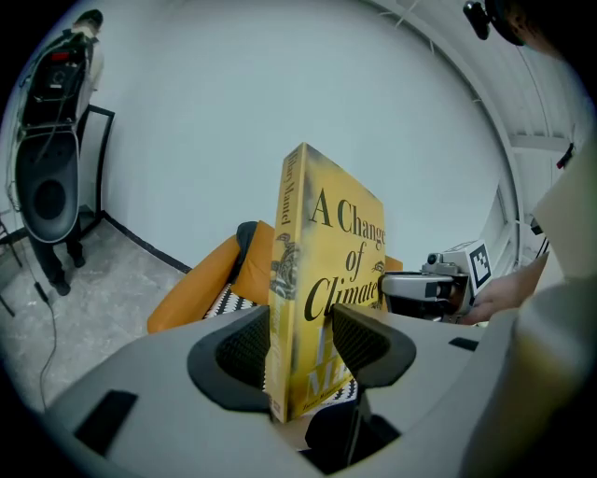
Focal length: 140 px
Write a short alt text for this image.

Gripper holding a yellow novel

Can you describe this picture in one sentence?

A gripper with dark pads holds up a yellow paperback in a room with pale walls, with an orange seat behind it and people at the edges of the view.

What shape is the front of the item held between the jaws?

It is a rectangle.

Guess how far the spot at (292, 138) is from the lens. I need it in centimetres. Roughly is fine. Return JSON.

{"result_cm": 63}

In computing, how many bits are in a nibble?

Four bits

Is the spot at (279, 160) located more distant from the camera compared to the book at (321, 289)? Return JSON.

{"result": true}

